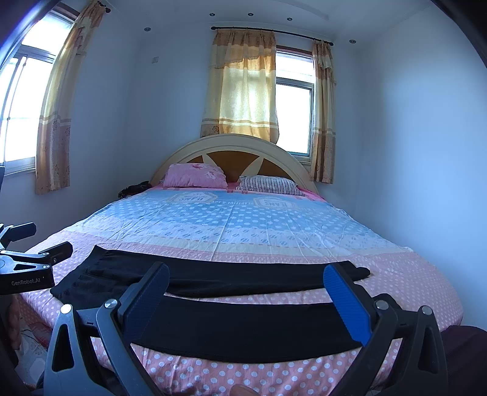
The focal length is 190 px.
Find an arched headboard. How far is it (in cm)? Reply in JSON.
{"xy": [239, 154], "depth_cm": 195.5}
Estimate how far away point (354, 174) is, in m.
2.011
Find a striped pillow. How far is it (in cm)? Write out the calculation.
Location: (274, 185)
Edge pixels: (240, 181), (297, 187)
Size in pixels = √((297 - 240)² + (187 - 181)²) = 57 px
Real size ≈ 55.1 cm
Distance = focal length × real size / size in pixels = 190 × 55.1 / 57 = 183.7 cm
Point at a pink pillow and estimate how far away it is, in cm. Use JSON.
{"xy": [180, 175], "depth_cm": 158.7}
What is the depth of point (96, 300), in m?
0.275
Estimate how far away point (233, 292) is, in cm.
37.8
